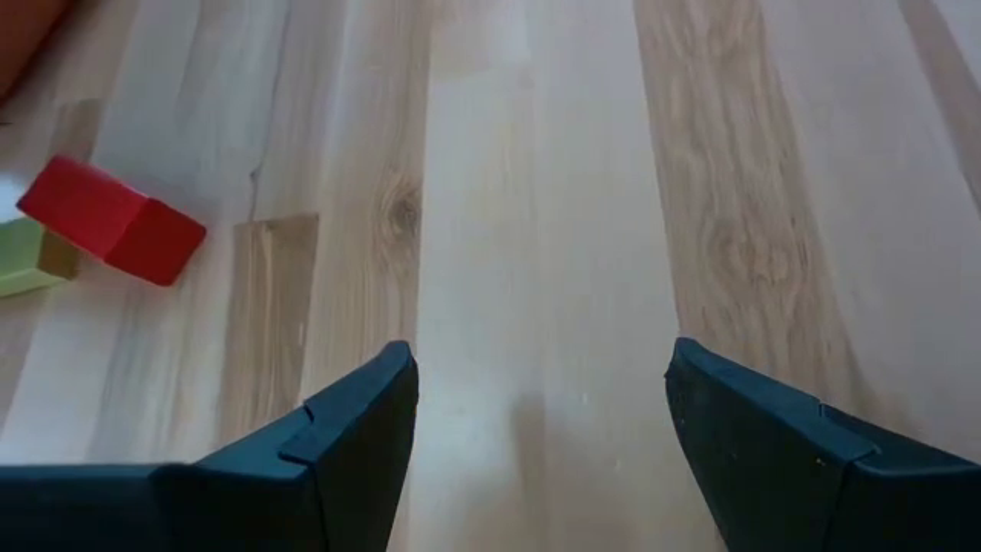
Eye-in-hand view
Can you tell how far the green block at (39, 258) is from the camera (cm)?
Around 20.9 centimetres
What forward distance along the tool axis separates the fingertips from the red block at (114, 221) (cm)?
Around 8.5 centimetres
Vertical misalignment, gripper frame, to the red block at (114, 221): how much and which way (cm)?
Up: 1.3 centimetres
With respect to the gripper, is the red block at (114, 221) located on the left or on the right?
Left
